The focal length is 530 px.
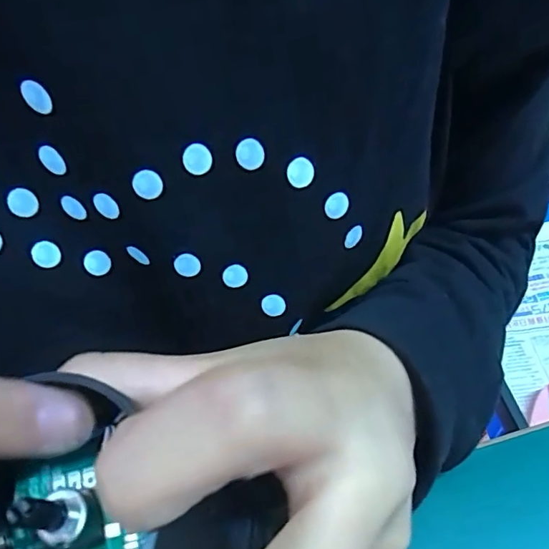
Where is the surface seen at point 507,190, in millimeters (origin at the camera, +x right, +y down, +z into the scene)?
(112, -37, 260)

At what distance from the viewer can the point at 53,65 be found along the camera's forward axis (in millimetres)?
159

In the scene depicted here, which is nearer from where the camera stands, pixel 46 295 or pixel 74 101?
pixel 74 101

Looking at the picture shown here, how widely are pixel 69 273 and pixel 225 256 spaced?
54 millimetres

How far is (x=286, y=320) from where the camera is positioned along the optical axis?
192mm

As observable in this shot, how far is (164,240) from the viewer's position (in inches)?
6.97

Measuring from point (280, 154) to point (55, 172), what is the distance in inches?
2.65

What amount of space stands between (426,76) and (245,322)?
96mm

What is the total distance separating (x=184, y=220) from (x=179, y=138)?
0.077ft

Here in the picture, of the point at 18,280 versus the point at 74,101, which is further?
the point at 18,280

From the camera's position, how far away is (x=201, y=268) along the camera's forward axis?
18.1 centimetres

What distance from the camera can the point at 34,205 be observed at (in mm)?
180

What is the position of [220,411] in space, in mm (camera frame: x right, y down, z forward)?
(-8, 20, 74)

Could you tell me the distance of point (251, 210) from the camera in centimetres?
17.5

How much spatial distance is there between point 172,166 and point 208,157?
0.035 feet

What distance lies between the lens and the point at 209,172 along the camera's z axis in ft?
0.559

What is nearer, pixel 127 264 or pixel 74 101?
pixel 74 101

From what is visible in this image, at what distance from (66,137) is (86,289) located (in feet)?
0.166

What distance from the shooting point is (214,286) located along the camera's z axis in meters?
0.185

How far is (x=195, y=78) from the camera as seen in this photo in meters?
0.162

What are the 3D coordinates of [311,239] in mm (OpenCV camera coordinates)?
(13, -9, 182)
